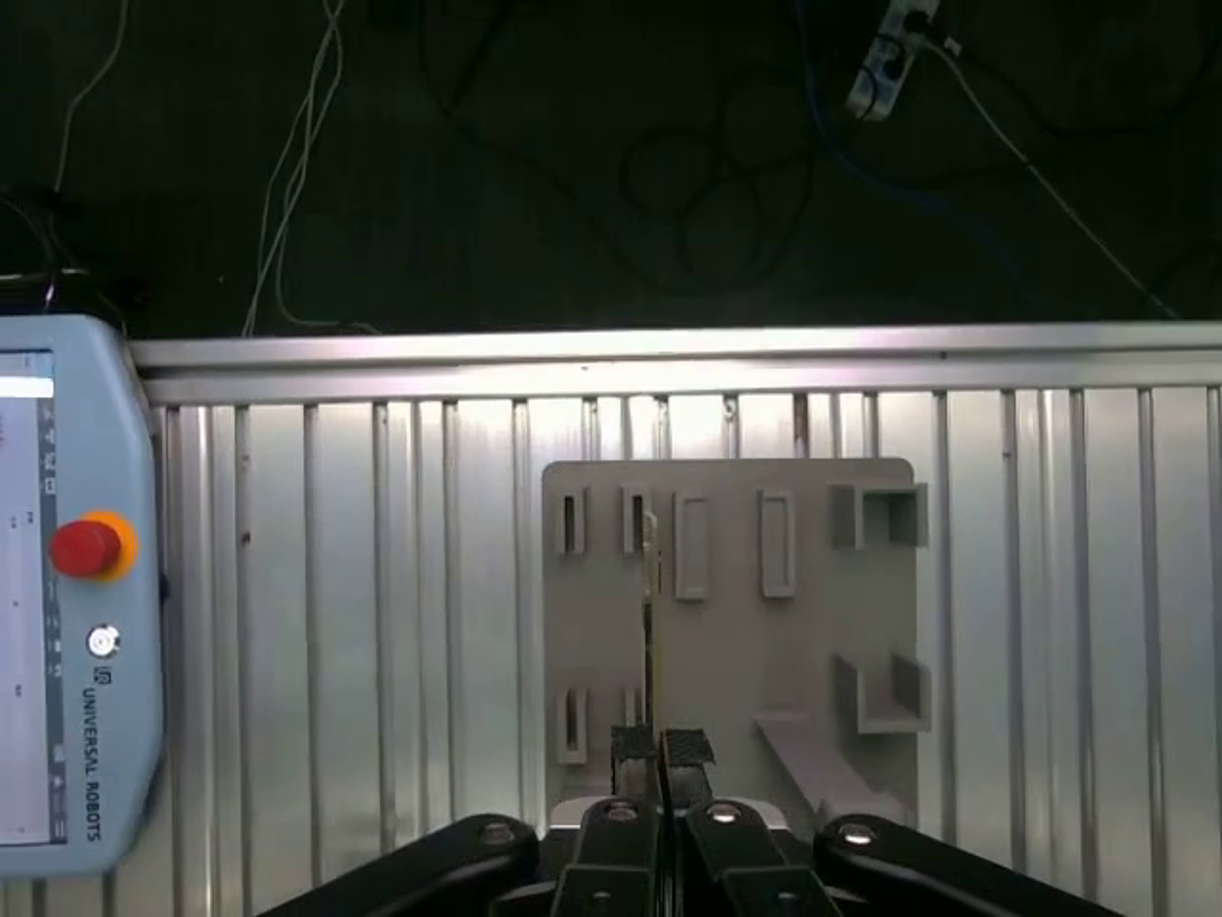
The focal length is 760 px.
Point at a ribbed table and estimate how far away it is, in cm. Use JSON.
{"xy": [346, 575], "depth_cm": 42.8}
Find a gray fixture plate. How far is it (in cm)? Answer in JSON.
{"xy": [736, 660], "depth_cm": 41.9}
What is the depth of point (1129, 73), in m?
1.266
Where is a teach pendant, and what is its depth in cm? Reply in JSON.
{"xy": [67, 595], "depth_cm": 39.4}
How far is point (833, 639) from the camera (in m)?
0.419
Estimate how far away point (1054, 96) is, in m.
1.264
